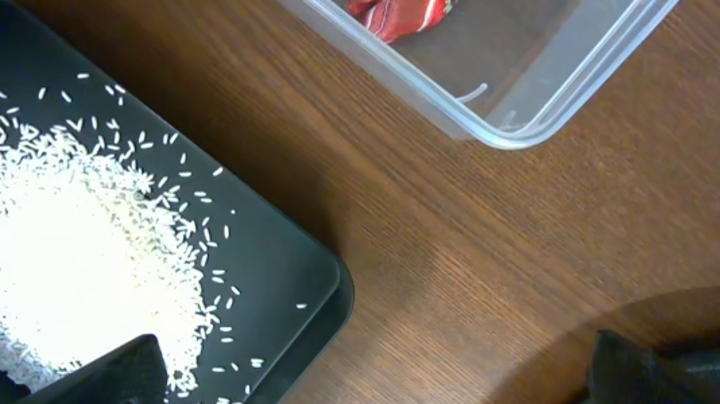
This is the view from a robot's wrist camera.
Range to the spot at <281, 15>? I need it in mm. No need to be exact. Just the number.
245
Range to the rice at <70, 268>? I need it in mm. No need to be exact. Just the number.
248
Range to the spot at <410, 163>? I need it in mm. No need to be exact. Just the number.
246
Range to the spot at <685, 395>? I need it in mm. No need to be exact. Just the number.
64
Range to the spot at <401, 305>? I need it in mm. No need to be exact. Just the number.
249
Range to the spot at <174, 86>? I need it in mm. No need to be exact. Just the number.
249
